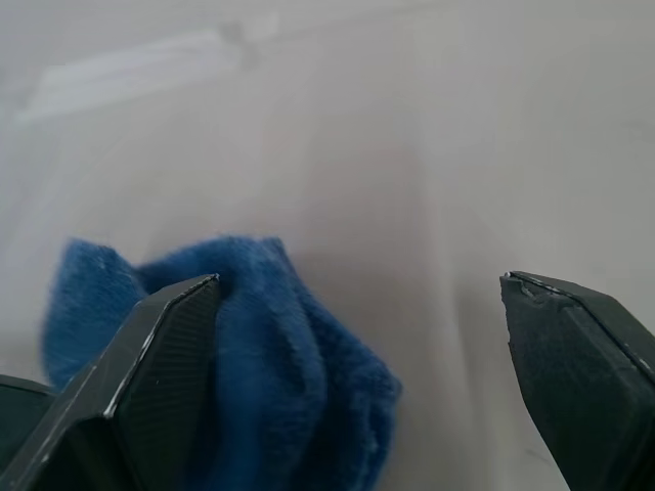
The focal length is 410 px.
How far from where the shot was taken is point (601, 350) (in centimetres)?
6.4

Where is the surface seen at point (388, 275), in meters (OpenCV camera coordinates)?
(0.023, 0.010, 0.143)

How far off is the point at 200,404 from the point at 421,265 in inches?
3.50

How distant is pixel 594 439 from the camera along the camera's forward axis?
64mm

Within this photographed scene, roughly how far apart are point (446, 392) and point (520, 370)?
1.27 inches

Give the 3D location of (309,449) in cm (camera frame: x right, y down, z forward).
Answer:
(-0.3, 4.5, 9.0)

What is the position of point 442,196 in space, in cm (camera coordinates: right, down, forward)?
(4.6, -1.9, 15.6)

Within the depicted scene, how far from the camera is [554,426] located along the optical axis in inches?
2.92

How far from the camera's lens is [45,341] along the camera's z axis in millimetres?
113

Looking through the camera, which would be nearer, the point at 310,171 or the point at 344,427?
the point at 344,427

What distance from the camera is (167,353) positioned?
0.069m

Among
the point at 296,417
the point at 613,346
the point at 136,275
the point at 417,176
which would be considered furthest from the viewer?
the point at 417,176

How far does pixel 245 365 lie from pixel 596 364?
6.9 cm

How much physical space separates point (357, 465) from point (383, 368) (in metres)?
0.022

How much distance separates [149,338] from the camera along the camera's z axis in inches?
2.63

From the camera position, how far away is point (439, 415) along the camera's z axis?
111 mm

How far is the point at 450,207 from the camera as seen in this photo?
0.502 feet

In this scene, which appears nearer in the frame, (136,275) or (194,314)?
(194,314)

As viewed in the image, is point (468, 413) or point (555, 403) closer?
point (555, 403)

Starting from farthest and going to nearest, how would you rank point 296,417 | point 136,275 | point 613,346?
point 136,275 > point 296,417 > point 613,346

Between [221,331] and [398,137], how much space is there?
12.1cm

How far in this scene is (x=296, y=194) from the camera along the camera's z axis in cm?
17.5
